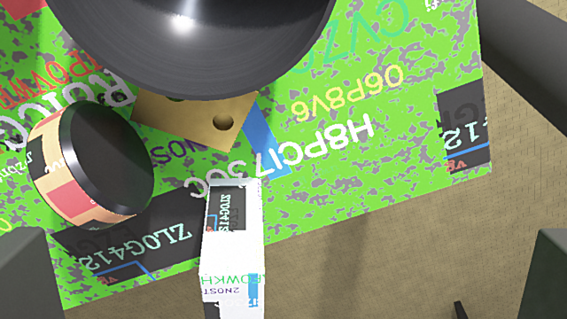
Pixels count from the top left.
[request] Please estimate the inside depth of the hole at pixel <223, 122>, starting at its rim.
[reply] 0.7 cm
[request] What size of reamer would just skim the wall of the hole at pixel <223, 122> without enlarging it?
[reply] 1.6 cm
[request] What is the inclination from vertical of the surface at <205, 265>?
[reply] 0°
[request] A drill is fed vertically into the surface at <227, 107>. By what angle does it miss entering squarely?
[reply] 0°
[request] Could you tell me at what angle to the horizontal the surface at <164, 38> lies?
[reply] 54°
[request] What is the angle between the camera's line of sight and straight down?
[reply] 38°
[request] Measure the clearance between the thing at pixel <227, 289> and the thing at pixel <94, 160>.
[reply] 4.2 cm
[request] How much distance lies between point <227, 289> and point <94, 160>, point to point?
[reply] 12.2 cm
